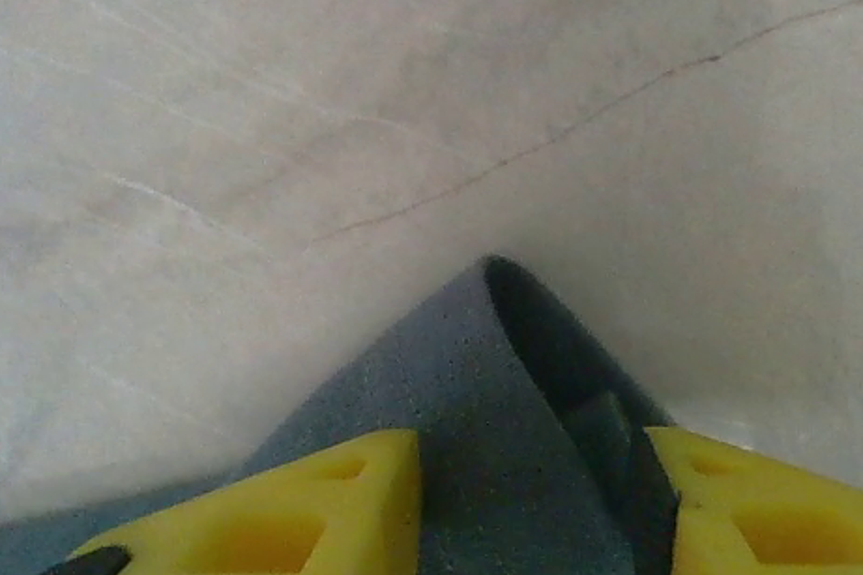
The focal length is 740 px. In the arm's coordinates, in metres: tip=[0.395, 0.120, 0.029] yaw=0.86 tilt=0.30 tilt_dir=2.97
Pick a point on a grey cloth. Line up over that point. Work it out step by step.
Grey cloth: at (525, 553)
Where the gripper would land: (525, 467)
Offset right in the picture ≈ 0.000 m
Offset up in the picture ≈ -0.011 m
Picture right, in the arm's axes = (cos(yaw), sin(yaw)) = (cos(0.86), sin(0.86)) = (0.652, 0.758)
Picture up, in the arm's axes = (-sin(yaw), cos(yaw)) = (-0.758, 0.652)
Move = offset right * picture right + offset up * picture up = 0.000 * (0.652, 0.758) + (-0.011) * (-0.758, 0.652) = (0.008, -0.007) m
Goal = tip + move = (0.395, 0.120) + (0.008, -0.007) = (0.403, 0.113) m
Distance to move = sqrt(0.008^2 + (-0.007)^2) = 0.011 m
Lined up before moving (within 0.02 m)? 0.011 < 0.02, so yes
